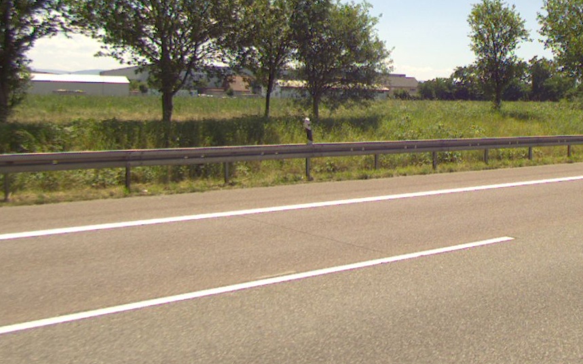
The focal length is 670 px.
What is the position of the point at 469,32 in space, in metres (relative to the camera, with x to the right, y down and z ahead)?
(7.76, -6.29, 28.33)

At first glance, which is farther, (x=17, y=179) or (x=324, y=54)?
(x=324, y=54)

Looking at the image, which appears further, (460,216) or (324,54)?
(324,54)

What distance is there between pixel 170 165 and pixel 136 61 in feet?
18.6

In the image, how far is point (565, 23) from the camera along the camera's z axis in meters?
31.7

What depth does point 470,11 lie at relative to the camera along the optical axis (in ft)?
90.8

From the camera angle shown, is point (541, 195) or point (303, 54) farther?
point (303, 54)

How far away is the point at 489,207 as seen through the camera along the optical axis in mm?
10170

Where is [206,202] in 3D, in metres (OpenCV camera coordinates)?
(-1.33, 0.30, 11.37)

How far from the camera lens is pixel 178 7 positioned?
18.3 metres

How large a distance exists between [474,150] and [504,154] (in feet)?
3.52

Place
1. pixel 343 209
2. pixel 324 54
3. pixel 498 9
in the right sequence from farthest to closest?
1. pixel 498 9
2. pixel 324 54
3. pixel 343 209

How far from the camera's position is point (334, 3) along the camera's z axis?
22.4m

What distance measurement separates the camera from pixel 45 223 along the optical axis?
9545 mm

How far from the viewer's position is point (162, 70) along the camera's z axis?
18.9m

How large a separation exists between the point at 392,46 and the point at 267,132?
23.5ft

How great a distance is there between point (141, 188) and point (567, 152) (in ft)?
51.5

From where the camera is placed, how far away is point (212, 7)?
18.3 metres

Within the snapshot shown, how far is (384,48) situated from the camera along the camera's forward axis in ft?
76.0

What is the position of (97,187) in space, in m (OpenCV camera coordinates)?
(-3.85, 0.07, 14.51)

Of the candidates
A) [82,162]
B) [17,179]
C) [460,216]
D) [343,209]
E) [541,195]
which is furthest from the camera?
[17,179]

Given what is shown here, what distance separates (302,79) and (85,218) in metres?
13.5

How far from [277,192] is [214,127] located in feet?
19.9
